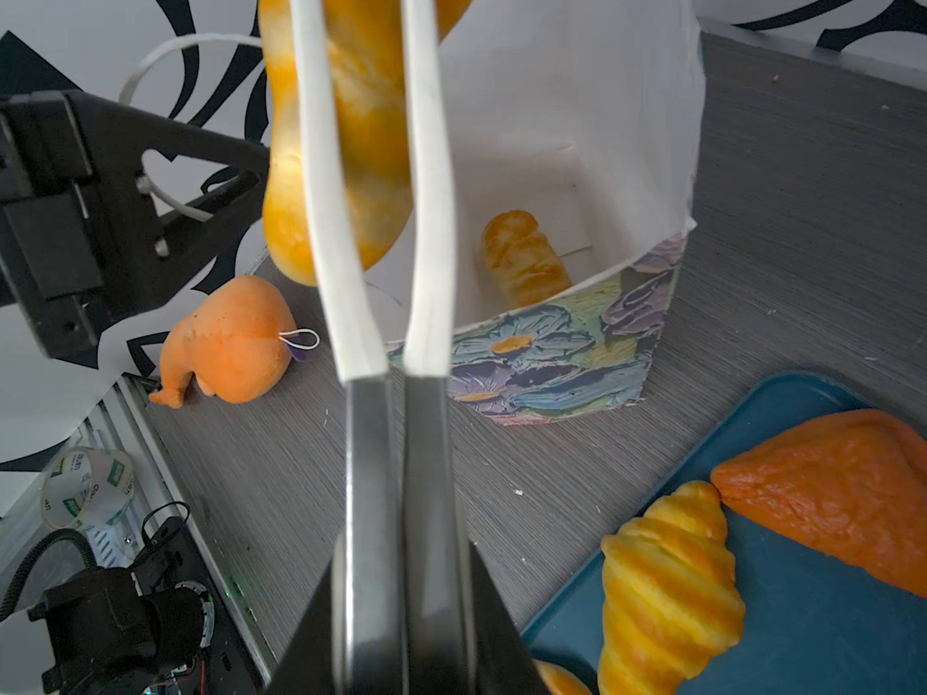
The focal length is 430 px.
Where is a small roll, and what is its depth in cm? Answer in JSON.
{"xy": [521, 260], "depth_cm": 36.5}
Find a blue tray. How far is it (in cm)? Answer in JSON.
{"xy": [838, 632], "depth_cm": 26.6}
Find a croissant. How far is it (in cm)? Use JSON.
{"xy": [675, 610], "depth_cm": 26.4}
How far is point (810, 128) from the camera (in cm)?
37.0
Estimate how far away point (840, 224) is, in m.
0.339
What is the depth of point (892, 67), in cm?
37.8
